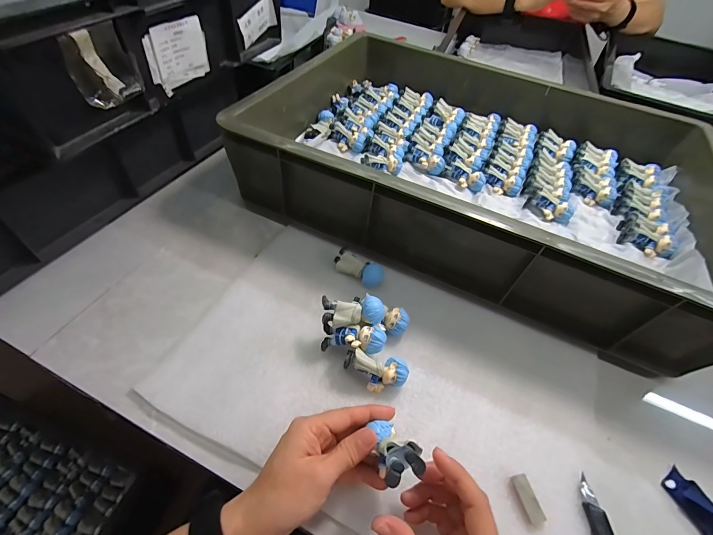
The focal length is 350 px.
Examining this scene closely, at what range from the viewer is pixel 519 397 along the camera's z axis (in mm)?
351

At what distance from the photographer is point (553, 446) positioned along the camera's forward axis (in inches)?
12.73

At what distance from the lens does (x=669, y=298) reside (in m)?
0.308

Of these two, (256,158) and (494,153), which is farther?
(494,153)

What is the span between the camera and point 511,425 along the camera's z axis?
1.090ft

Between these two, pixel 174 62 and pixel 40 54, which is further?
pixel 174 62

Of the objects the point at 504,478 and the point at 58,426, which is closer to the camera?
the point at 504,478

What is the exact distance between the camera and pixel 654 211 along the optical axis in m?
0.485

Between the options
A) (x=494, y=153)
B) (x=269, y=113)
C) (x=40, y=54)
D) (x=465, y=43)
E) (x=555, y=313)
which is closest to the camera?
(x=40, y=54)

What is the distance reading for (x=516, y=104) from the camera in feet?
2.012

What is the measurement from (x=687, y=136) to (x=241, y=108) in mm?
651

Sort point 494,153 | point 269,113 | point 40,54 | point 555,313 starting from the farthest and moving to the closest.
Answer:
point 494,153 > point 269,113 > point 555,313 > point 40,54

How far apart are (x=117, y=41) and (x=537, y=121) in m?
0.622

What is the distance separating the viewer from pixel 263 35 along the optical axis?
521 millimetres

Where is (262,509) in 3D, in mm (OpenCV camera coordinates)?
(-63, 162, 231)

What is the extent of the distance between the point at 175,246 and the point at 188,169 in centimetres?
14.8

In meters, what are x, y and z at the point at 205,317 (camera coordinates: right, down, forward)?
(-0.164, 0.055, 0.375)

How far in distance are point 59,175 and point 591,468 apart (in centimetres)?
60.7

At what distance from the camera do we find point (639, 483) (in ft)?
1.025

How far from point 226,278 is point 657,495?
1.562ft

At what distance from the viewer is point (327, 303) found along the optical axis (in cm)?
34.4

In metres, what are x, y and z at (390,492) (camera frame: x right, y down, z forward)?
(0.029, 0.191, 0.292)

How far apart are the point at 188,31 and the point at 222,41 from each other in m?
0.059
